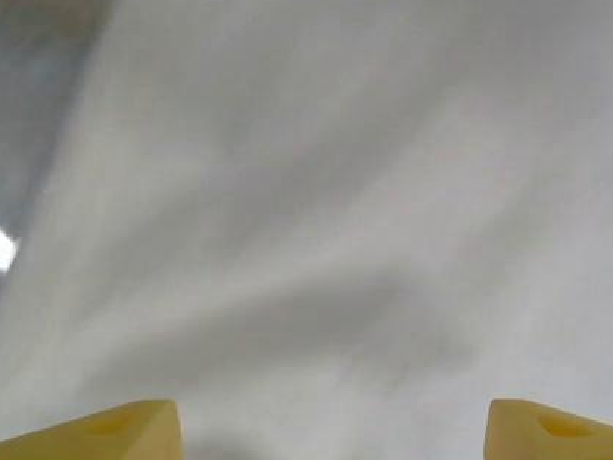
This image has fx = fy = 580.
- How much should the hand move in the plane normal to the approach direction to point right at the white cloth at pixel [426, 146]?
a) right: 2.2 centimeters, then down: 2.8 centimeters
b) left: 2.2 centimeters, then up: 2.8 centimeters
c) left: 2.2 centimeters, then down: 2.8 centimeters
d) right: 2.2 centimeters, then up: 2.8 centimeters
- d
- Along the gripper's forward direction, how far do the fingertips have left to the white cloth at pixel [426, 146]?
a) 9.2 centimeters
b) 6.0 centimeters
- b
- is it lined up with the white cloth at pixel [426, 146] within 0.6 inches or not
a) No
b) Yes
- a
